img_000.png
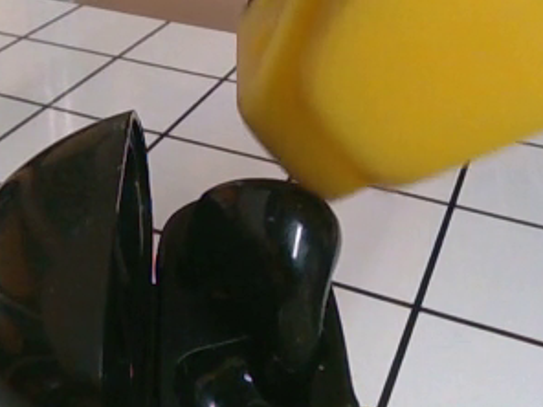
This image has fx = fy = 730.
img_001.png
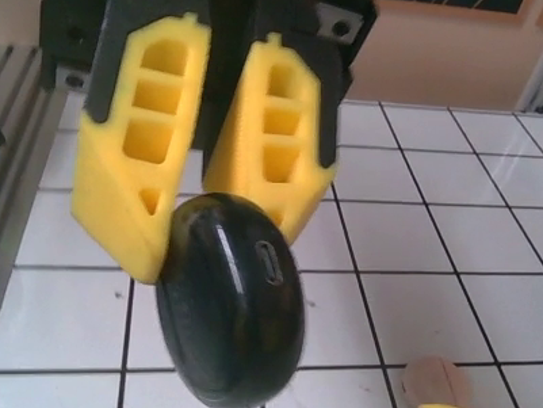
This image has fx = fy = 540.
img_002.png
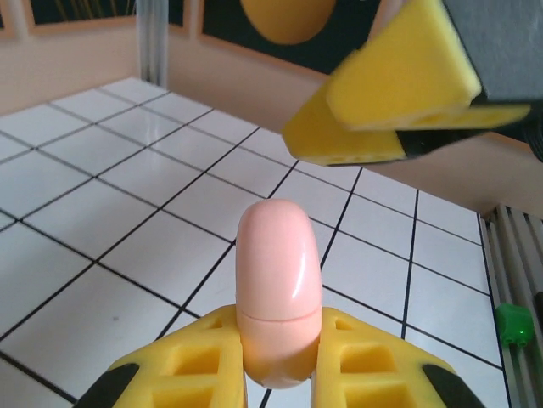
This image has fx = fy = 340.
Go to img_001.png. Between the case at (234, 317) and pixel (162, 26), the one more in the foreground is the case at (234, 317).
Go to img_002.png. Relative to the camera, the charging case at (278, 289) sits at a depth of 7.0 cm.
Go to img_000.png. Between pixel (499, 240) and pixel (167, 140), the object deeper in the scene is pixel (167, 140).
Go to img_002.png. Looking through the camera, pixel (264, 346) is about 7.0 cm away.
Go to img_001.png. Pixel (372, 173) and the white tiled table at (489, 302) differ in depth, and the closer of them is the white tiled table at (489, 302).
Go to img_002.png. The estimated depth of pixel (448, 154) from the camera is 58.4 cm.
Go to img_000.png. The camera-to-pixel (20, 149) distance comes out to 48.3 cm.
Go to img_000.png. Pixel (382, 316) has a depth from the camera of 36.8 cm.
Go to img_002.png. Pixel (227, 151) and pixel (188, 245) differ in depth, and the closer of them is pixel (188, 245).
